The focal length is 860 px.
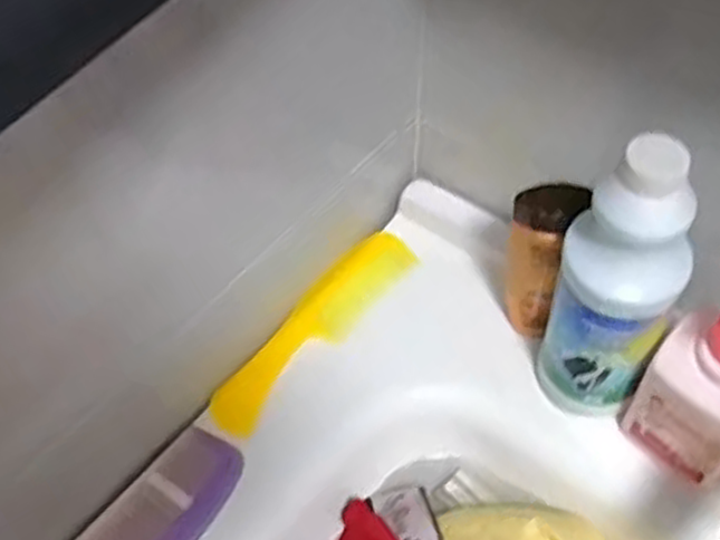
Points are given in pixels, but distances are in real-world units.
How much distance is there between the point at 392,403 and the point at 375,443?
0.027 m

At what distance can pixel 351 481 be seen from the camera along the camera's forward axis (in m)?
0.533

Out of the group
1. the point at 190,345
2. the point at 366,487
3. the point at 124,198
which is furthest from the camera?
the point at 366,487

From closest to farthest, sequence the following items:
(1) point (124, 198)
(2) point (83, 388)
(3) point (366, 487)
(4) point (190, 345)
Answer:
1. (1) point (124, 198)
2. (2) point (83, 388)
3. (4) point (190, 345)
4. (3) point (366, 487)

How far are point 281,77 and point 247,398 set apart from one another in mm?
199

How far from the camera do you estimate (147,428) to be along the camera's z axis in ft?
1.613

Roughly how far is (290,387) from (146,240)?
15.6cm

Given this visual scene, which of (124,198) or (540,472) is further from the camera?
(540,472)

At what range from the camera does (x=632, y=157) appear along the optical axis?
15.10 inches

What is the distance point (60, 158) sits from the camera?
1.134 ft

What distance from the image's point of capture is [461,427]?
551mm

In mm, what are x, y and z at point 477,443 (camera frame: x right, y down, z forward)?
(75, 112, 551)

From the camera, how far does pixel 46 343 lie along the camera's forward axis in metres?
0.410

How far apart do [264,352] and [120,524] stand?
0.132m

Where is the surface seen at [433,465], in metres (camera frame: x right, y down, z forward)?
(0.047, 0.126, 0.551)

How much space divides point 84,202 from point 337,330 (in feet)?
0.743

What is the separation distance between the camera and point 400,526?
51.2 cm

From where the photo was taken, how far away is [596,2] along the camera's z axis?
1.701 feet

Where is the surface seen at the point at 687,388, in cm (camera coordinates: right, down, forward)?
(17.2, 6.2, 44.5)

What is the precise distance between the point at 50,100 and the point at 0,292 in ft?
0.321

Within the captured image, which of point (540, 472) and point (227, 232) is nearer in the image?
point (227, 232)

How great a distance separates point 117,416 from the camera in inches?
18.45
